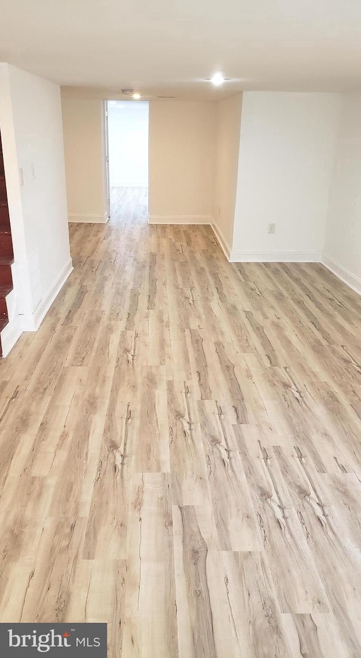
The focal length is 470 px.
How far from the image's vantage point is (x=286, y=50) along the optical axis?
2.39 m

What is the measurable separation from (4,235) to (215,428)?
2177 mm

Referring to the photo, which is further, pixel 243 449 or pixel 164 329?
pixel 164 329

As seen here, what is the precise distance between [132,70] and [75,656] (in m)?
3.45

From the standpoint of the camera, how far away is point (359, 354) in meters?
3.51

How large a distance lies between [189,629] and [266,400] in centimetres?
153

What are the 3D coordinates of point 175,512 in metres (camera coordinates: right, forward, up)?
(-0.02, 2.03, -0.79)

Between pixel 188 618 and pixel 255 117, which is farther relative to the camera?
pixel 255 117

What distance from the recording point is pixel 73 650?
1.51 metres

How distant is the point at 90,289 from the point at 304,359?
2.33 m

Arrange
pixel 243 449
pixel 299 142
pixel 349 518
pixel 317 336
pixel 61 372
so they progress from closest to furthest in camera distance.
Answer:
pixel 349 518 < pixel 243 449 < pixel 61 372 < pixel 317 336 < pixel 299 142

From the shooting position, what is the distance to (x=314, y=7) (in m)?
1.59

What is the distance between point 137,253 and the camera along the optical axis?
6.13 m

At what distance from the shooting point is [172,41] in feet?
7.26

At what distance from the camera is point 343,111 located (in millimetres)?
5148

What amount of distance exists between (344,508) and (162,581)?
0.87 m

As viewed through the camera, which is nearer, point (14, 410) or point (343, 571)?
point (343, 571)

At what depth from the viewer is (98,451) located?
7.86 feet

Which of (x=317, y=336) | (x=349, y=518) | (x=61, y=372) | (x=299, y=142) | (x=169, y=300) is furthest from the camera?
(x=299, y=142)

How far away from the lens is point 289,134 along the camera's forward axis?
5309 mm

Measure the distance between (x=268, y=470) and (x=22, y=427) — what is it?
51.7 inches

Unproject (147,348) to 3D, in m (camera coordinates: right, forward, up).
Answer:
(-0.25, 3.53, -0.15)

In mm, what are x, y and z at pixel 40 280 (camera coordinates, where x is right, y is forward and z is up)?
(-1179, 3977, 410)
